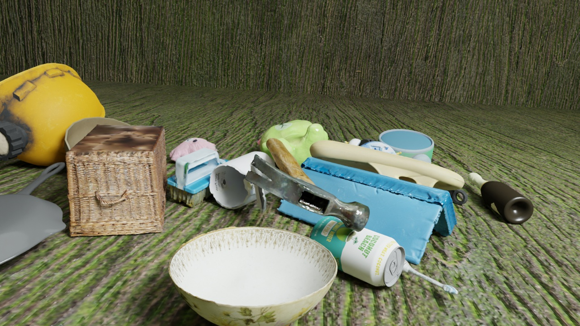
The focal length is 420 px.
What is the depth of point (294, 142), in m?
0.856
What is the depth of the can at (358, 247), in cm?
47.0
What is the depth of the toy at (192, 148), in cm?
89.2
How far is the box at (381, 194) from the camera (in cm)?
61.0
